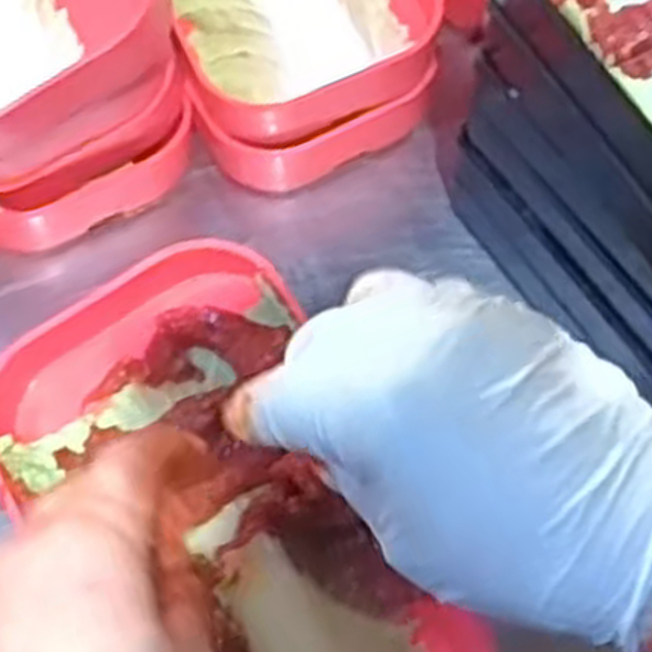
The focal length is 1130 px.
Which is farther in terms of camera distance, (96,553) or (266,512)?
(266,512)

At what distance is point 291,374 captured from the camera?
30.5 cm

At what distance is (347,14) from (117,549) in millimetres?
335

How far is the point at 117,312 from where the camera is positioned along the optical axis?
406mm

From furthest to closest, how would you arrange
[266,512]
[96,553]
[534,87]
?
[534,87] → [266,512] → [96,553]

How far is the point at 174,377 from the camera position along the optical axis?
410 mm

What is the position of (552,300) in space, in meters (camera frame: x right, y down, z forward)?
(0.100, -0.012, 0.508)

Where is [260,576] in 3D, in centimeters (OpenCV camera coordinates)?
(-2.3, 8.5, 38.4)

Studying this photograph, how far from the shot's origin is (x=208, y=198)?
564mm

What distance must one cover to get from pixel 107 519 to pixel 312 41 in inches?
12.29

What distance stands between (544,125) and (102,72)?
7.04 inches

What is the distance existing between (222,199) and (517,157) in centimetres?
16.1

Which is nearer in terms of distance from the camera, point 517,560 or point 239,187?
point 517,560

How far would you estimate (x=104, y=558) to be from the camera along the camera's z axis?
10.59 inches

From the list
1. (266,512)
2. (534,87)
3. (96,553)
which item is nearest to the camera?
(96,553)

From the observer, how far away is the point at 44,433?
16.48 inches

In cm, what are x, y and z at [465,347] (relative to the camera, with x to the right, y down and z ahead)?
(3.5, 0.5, 28.6)

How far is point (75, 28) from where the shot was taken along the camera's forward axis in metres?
0.456

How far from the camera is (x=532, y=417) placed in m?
0.281

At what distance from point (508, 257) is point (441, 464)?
0.266 metres

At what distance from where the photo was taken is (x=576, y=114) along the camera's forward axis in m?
0.413

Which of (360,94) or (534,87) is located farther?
(360,94)

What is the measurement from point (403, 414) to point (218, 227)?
29.7 cm
